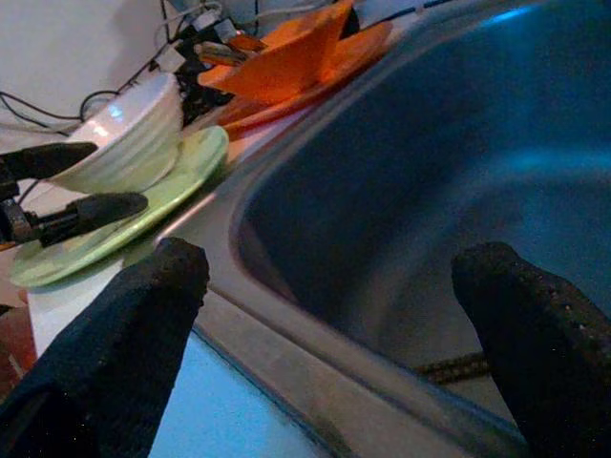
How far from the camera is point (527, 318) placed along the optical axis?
7.5 centimetres

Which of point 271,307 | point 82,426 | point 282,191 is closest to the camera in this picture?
point 82,426

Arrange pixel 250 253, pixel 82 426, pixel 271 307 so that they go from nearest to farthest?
1. pixel 82 426
2. pixel 271 307
3. pixel 250 253

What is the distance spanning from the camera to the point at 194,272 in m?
0.086

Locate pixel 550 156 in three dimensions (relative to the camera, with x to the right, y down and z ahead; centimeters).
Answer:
(25.1, -6.9, 39.2)

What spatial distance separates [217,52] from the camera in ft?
1.066

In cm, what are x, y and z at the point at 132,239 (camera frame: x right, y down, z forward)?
(-12.6, 1.1, 27.4)

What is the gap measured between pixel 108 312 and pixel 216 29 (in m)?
0.792

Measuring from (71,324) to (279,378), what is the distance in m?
0.079

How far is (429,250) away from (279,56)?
0.249 m

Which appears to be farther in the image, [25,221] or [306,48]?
[306,48]

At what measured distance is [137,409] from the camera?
6.5cm

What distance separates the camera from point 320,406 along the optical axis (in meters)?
0.113

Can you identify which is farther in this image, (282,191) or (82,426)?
(282,191)

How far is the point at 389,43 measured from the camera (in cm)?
42.7

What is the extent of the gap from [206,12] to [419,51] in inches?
20.65

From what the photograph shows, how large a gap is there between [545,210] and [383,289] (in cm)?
17.8

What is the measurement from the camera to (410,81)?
0.384m

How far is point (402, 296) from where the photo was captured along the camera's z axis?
0.369m

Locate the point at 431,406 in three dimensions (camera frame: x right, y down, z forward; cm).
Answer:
(3.3, 4.9, 10.2)

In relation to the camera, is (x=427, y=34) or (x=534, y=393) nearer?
(x=534, y=393)

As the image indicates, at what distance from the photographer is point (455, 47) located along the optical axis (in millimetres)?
380

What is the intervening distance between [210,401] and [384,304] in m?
0.254
